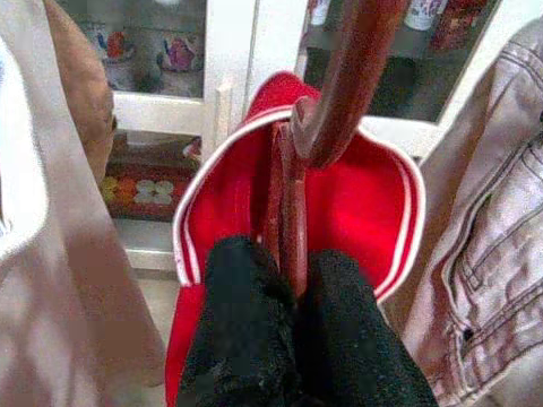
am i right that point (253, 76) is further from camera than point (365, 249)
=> yes
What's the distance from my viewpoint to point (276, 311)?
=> 0.067 meters
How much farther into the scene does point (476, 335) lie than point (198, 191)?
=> 0.185 meters
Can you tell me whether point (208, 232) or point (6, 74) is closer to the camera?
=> point (208, 232)
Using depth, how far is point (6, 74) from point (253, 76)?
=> 0.489 meters
